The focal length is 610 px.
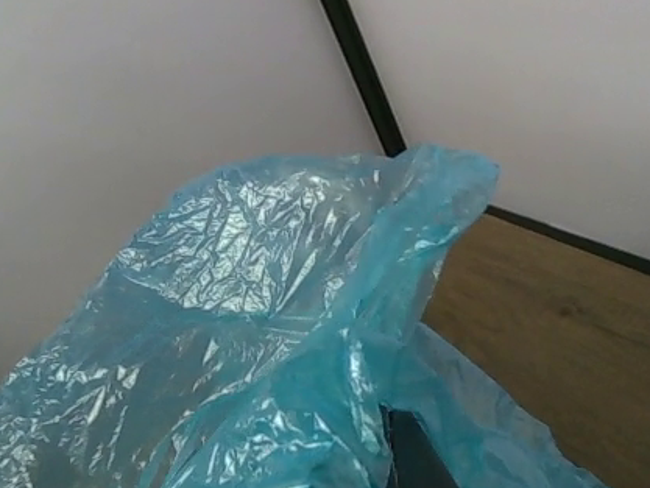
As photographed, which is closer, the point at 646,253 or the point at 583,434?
the point at 583,434

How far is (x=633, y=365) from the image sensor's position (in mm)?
582

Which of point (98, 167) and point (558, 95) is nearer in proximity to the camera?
point (558, 95)

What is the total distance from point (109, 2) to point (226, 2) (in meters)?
0.153

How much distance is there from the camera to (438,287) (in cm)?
79.3

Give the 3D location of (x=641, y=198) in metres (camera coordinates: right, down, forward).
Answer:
(0.348, -0.050, 0.646)

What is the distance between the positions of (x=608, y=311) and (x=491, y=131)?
28.1 centimetres

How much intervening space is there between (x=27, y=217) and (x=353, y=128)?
493mm

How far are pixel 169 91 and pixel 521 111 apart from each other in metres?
0.461

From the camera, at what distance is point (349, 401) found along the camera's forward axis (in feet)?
0.271

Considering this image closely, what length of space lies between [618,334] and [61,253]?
2.250 feet

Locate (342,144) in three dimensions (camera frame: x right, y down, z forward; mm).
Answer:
(29, -163, 988)

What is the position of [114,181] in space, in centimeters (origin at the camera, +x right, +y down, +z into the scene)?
(-27.9, -8.4, 82.3)

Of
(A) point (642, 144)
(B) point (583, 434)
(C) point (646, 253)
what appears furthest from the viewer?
(C) point (646, 253)

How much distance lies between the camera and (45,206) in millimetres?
790

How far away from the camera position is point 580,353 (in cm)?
62.0

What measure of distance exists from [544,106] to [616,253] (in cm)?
20.1

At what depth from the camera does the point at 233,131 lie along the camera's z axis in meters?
0.886

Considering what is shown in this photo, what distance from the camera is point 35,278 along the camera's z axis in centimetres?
81.1

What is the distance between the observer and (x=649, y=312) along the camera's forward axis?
2.043 feet

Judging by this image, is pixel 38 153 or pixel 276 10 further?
pixel 276 10

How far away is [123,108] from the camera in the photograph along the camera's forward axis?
800mm

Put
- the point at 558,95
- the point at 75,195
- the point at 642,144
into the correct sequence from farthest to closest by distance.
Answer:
1. the point at 75,195
2. the point at 558,95
3. the point at 642,144
